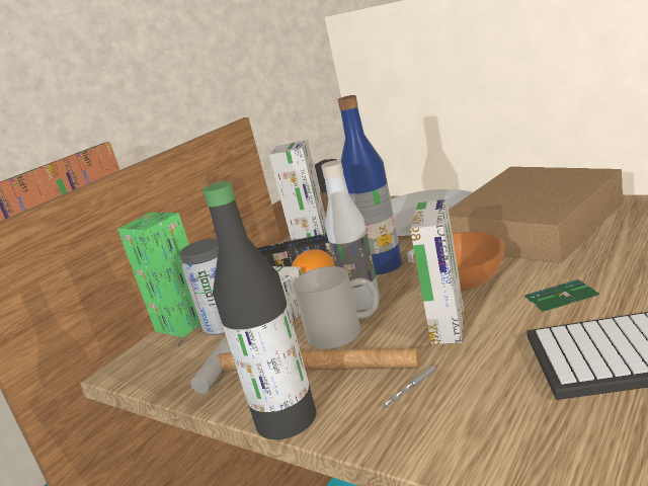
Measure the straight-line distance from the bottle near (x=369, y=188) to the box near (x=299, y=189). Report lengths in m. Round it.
0.27 m

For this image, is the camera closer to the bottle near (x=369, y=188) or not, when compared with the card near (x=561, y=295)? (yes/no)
no

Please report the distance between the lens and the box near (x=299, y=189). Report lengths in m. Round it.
1.25 m

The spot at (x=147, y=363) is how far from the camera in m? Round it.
0.96 m

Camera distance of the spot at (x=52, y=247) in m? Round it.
1.18 m

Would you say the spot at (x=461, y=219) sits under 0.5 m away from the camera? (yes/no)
no

